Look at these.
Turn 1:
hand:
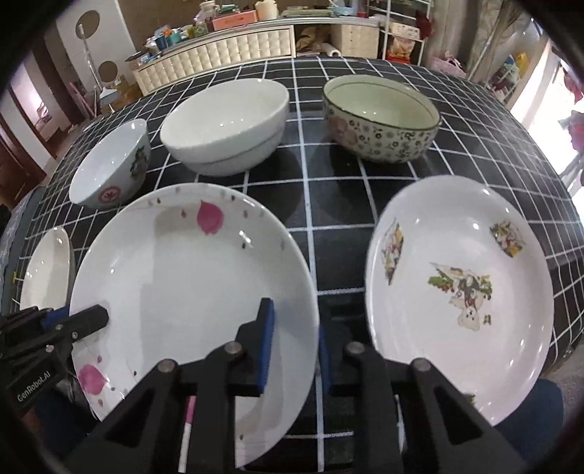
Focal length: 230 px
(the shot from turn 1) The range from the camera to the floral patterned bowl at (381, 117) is 17.9 cm.
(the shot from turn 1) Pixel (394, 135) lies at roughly 12.2 cm from the camera.
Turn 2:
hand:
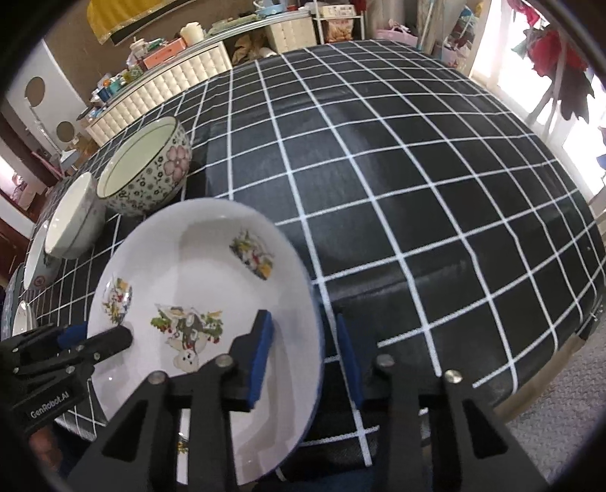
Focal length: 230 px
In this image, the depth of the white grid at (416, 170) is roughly 16.2 cm.
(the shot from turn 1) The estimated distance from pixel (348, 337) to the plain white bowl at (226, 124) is 20.0 cm.
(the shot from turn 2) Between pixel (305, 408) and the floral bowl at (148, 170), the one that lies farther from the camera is the floral bowl at (148, 170).
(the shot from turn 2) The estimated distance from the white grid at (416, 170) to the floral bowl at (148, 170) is 20.9 cm.
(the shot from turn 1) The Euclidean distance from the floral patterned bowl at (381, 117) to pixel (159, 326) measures 25.8 cm.
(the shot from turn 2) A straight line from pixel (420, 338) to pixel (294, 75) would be 35.9 cm long.
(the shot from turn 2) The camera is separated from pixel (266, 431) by 9.1 cm.
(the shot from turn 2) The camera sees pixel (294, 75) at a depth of 26.5 cm.
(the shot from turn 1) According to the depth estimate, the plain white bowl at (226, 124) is 18.1 cm from the camera.
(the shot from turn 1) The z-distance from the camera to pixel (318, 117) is 20.8 cm.
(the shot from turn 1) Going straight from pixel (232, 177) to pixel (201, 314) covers 11.3 cm.
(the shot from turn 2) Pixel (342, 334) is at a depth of 9.8 cm.
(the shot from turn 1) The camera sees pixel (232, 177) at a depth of 17.8 cm.
